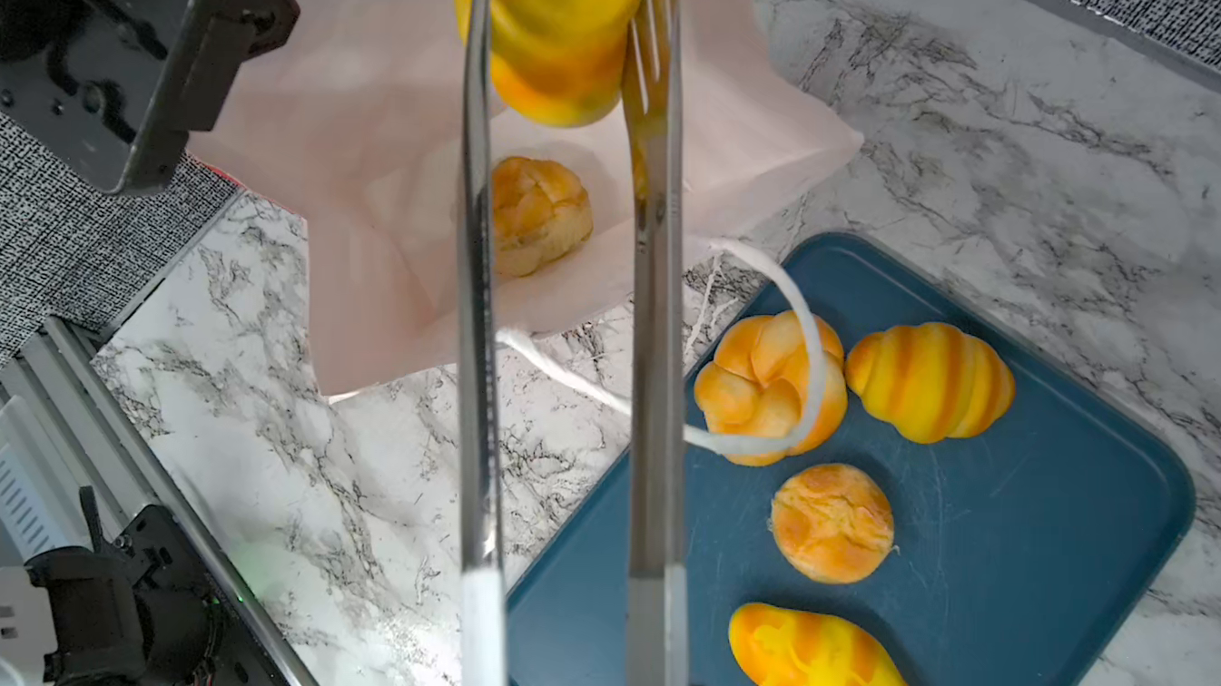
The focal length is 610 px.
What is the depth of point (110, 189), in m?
0.14
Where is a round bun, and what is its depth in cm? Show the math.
Position in the image: (832, 522)
Edges: (781, 550), (885, 498)
Span in the image = √((885 - 781)² + (550 - 498)²) = 116 px
Real span ≈ 6.6 cm
Depth = focal length × real span / span in the image = 610 × 6.6 / 116 = 34.7 cm
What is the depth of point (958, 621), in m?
0.36
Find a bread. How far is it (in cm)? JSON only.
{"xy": [542, 215], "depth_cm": 35.9}
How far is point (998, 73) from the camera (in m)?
0.45
